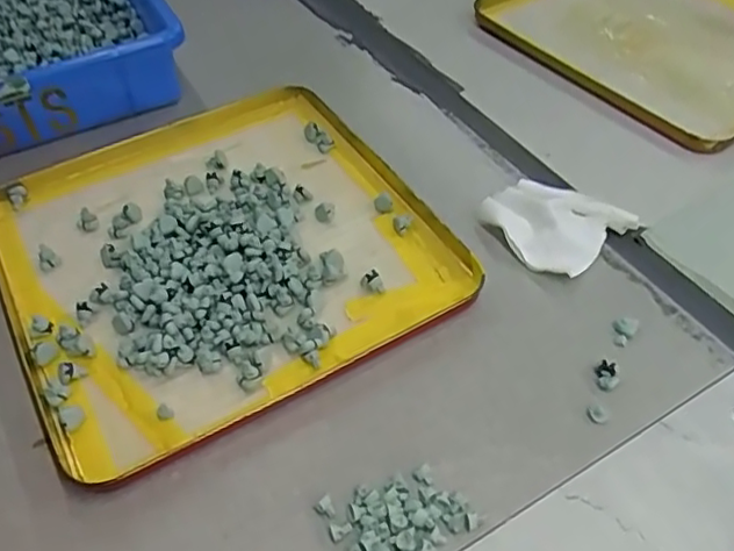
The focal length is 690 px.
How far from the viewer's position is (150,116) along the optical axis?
553mm

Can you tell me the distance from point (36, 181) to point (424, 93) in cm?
29.2

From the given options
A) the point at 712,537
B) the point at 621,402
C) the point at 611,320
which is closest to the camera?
the point at 712,537

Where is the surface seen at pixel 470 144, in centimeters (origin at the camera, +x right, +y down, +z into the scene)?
(7.4, -9.3, 48.6)

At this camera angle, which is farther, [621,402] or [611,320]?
[611,320]

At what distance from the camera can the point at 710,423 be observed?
337mm

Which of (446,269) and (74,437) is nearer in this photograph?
(74,437)

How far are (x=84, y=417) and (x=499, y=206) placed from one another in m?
0.266

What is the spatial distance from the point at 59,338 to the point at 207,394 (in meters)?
0.093

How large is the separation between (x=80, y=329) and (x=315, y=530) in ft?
0.584

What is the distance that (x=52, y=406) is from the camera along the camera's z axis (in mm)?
352

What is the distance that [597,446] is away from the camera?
0.332 m

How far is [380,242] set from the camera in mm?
423

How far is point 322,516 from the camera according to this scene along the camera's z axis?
314 mm

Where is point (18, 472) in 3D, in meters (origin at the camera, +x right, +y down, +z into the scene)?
(-0.171, 0.097, 0.337)

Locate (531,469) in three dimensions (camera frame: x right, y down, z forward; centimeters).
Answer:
(7.8, 9.1, 32.4)

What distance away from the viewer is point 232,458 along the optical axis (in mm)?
340

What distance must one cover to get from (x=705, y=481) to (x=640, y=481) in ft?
0.095

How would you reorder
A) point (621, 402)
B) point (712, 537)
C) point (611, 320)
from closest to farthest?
1. point (712, 537)
2. point (621, 402)
3. point (611, 320)

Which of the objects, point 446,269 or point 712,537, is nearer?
point 712,537

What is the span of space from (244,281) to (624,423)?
0.215 m

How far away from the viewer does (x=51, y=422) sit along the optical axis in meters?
0.350

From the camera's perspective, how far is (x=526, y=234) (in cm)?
41.9
